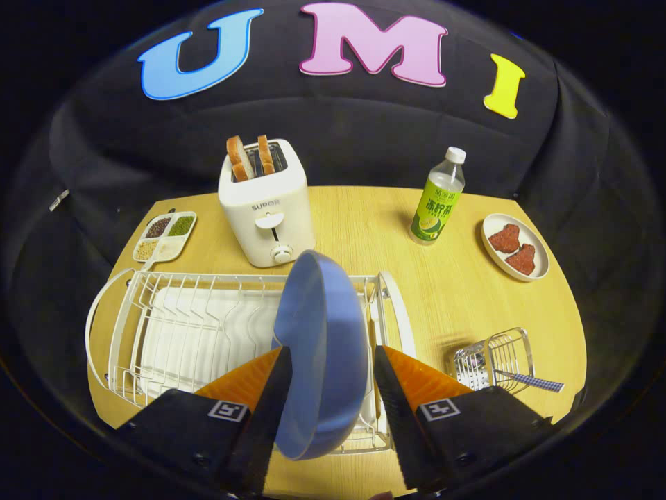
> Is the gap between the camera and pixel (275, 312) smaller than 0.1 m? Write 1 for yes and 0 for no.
0
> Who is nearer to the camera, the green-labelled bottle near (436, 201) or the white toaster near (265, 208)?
the white toaster
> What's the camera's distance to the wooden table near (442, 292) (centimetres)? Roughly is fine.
34 cm
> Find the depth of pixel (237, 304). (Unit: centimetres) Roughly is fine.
32 cm
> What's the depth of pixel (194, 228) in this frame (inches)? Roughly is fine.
17 in
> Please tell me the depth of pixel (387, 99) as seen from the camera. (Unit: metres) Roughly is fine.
0.41 m
